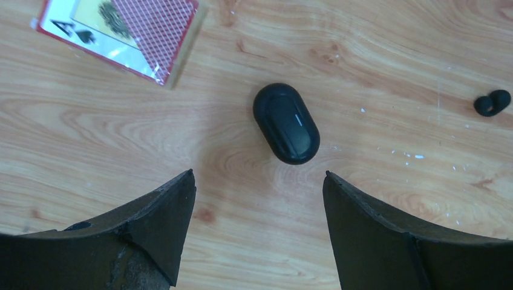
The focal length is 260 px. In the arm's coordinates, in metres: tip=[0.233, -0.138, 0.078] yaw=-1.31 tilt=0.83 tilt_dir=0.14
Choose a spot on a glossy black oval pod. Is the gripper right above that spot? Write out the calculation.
Glossy black oval pod: pixel (287, 126)
Where the gripper would land: (247, 162)
Gap right in the picture ≈ 0.028 m
Gap up in the picture ≈ 0.031 m
Picture right, in the arm's axes = (cos(yaw), sin(yaw)) = (cos(-1.31), sin(-1.31)) = (0.258, -0.966)
Picture up, in the arm's axes = (-sin(yaw), cos(yaw)) = (0.966, 0.258)
Move = gap right * picture right + gap up * picture up = 0.028 * (0.258, -0.966) + 0.031 * (0.966, 0.258) = (0.037, -0.019) m
New position = tip + move = (0.233, -0.138) + (0.037, -0.019) = (0.270, -0.157) m
Length of the move = sqrt(0.037^2 + (-0.019)^2) = 0.042 m
Lined up (within 0.02 m)? 0.042 >= 0.02, so no
